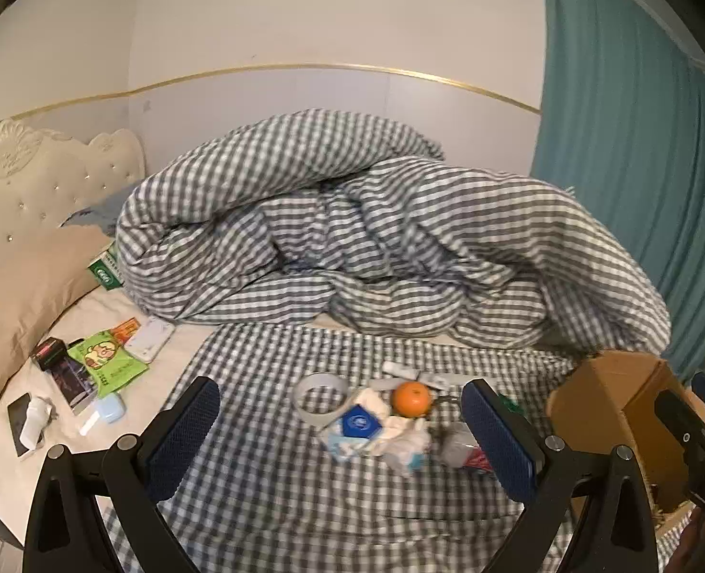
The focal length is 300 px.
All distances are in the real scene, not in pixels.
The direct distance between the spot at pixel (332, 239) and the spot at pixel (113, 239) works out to 64.5 cm.
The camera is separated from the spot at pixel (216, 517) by 23.6 cm.
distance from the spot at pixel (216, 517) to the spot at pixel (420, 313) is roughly 45.5 cm
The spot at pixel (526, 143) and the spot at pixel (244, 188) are 129.3 cm apart.
